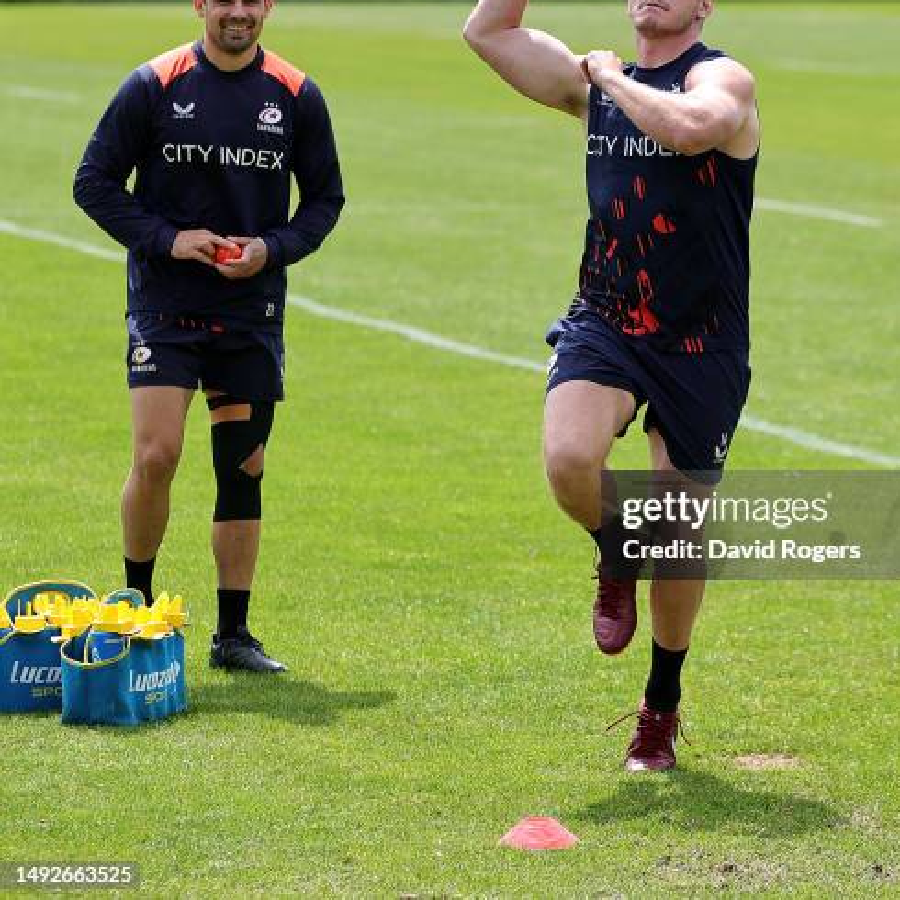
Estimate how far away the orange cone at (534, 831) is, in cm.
1378.1
